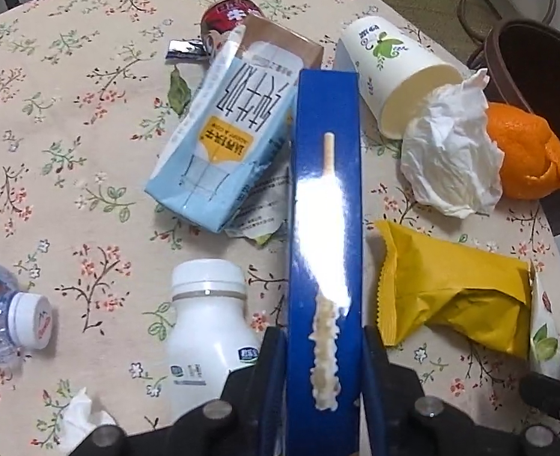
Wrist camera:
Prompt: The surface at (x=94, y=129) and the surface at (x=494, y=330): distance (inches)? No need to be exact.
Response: 12 in

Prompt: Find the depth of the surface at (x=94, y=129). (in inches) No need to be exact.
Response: 10 in

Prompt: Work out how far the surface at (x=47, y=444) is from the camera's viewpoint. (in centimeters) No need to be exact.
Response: 17 cm

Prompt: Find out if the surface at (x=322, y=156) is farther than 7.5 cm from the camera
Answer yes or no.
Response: Yes

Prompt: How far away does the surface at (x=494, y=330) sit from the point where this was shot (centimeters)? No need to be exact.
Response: 18 cm

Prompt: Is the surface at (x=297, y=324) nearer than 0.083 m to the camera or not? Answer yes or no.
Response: No

